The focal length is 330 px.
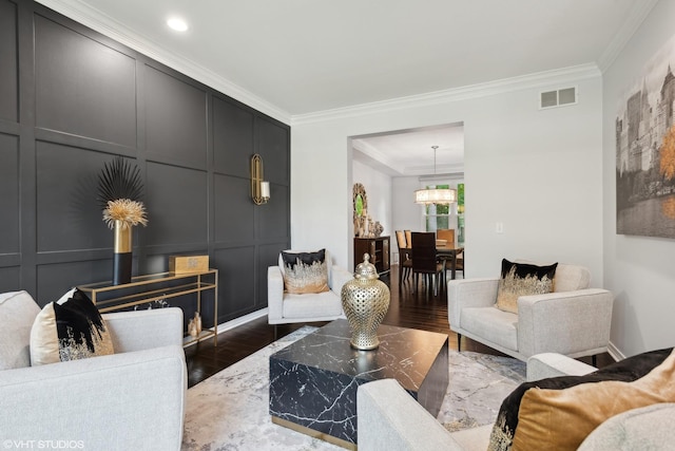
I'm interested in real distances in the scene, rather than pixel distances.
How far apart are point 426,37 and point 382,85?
2.99 ft

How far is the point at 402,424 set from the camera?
32.7 inches

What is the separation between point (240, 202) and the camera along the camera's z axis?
3.70m

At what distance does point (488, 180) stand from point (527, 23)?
4.90 ft

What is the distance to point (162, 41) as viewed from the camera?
271 cm

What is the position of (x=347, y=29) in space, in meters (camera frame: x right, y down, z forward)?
(0.08, -1.51, 2.52)

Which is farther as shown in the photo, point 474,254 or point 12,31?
point 474,254

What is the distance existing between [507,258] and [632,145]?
147cm

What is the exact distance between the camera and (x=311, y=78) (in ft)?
11.0

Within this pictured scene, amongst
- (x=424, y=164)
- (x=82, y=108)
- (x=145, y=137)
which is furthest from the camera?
(x=424, y=164)

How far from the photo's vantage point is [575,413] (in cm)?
58

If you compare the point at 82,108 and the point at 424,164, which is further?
the point at 424,164

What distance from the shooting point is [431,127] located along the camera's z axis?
3.83 meters

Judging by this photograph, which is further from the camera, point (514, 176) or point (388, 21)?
point (514, 176)

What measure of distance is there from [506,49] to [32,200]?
3681 mm

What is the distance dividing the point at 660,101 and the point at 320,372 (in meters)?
2.45

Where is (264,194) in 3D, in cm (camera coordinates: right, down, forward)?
(-87, -36, 387)

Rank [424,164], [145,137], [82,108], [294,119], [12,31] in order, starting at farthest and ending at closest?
[424,164] > [294,119] > [145,137] > [82,108] > [12,31]

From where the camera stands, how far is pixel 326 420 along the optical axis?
162cm

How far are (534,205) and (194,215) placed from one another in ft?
11.1

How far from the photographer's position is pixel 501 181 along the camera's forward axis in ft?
11.4

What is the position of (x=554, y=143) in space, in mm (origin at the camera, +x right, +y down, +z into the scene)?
(2149, -816, 3246)

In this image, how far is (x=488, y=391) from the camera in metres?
2.12
